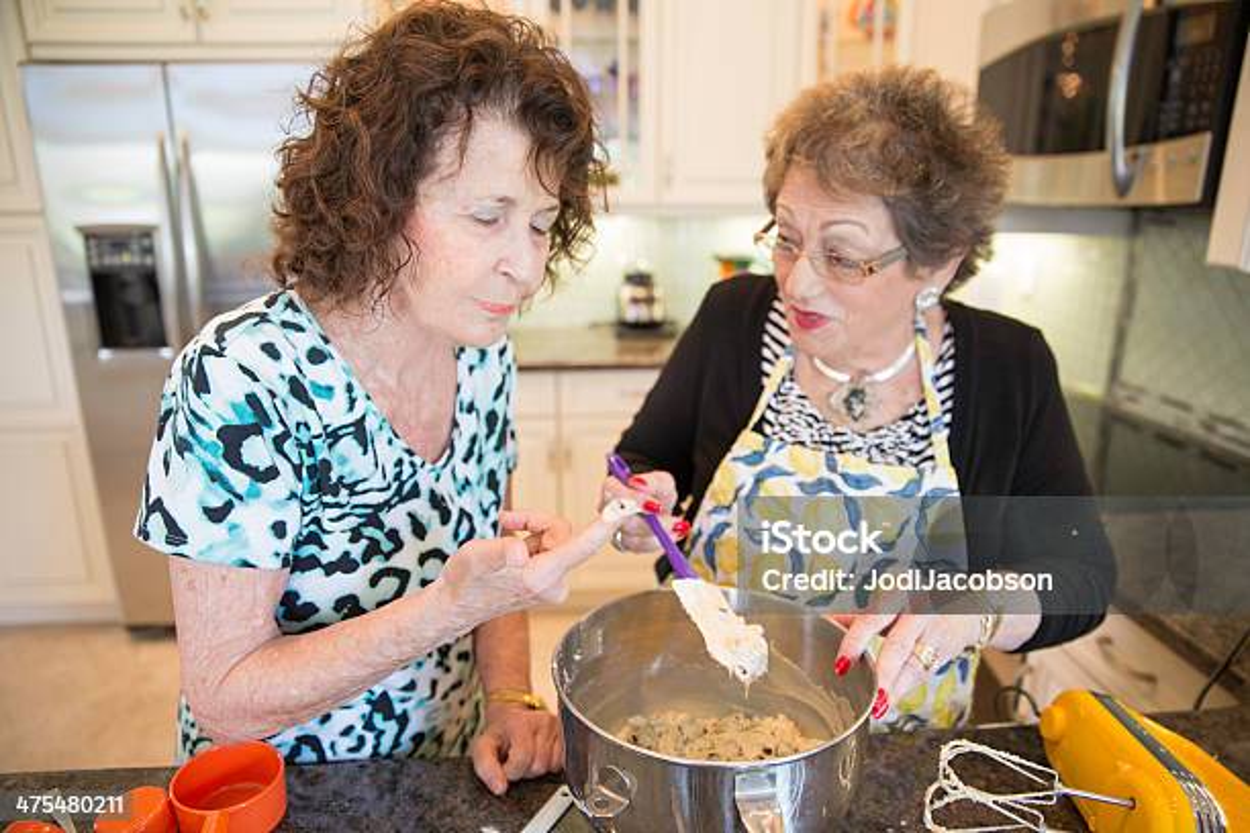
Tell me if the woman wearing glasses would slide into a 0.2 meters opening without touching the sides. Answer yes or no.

No.

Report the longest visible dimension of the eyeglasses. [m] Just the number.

0.15

